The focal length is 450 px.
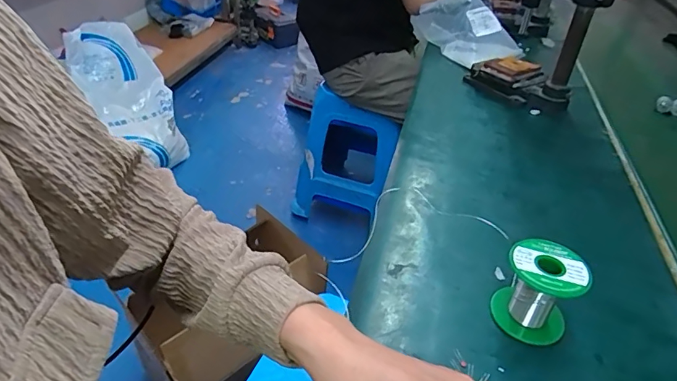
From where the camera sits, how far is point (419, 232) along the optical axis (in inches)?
21.76

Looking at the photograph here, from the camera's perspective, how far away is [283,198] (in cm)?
182.7

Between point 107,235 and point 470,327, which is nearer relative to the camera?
point 107,235

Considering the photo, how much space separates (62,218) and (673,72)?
57.53 inches

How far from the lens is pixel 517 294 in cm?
43.0

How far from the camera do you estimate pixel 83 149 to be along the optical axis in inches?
9.61

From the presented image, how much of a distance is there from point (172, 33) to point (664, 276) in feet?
8.95

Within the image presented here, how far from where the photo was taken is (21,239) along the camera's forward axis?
0.653 ft

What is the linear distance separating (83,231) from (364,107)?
1.16 meters

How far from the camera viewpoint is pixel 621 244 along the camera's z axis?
556 millimetres

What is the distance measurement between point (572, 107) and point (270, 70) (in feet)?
6.78

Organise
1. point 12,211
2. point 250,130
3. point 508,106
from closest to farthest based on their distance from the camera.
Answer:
point 12,211, point 508,106, point 250,130

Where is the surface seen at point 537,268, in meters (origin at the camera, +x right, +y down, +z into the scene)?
(0.181, 0.071, 0.417)

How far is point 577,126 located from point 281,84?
6.153ft

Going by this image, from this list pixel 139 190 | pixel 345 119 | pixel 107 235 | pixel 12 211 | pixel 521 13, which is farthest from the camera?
pixel 345 119

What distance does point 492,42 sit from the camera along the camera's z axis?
104.8cm

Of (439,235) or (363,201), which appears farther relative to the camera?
(363,201)

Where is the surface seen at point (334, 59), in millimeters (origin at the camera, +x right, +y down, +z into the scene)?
(-12, -387, 1332)

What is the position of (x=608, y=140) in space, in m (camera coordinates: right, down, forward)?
(0.451, -0.084, 0.768)

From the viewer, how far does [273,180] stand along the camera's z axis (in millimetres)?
1884

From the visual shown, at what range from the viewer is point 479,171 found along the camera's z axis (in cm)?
66.6

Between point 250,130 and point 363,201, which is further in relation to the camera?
point 250,130

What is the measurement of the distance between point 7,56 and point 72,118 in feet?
0.16
